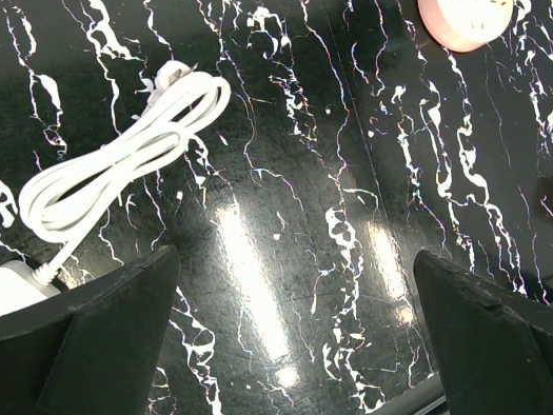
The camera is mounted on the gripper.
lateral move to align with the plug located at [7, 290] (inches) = left 8
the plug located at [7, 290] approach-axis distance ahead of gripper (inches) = 2
